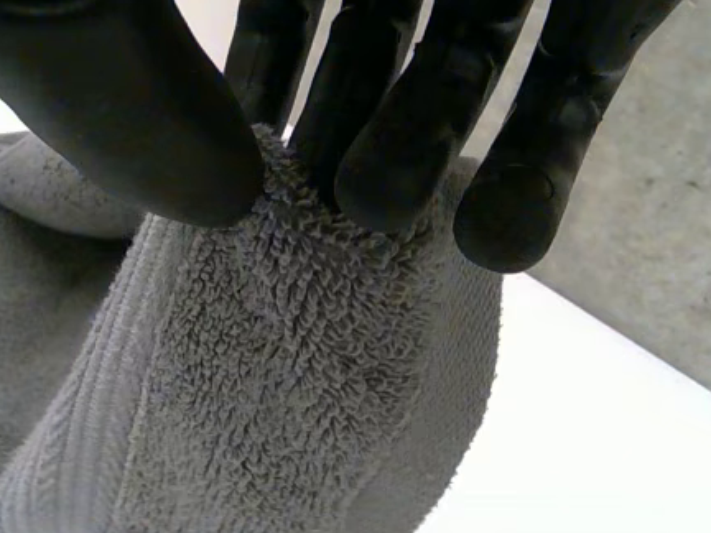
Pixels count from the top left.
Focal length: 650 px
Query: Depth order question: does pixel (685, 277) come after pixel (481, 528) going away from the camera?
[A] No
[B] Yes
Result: [B]
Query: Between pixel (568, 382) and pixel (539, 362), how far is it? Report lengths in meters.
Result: 0.030 m.
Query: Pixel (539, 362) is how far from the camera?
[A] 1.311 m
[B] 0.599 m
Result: [B]
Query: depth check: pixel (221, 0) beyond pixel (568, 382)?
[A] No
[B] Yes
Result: [B]
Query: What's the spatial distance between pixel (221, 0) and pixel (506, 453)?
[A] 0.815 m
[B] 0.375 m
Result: [A]
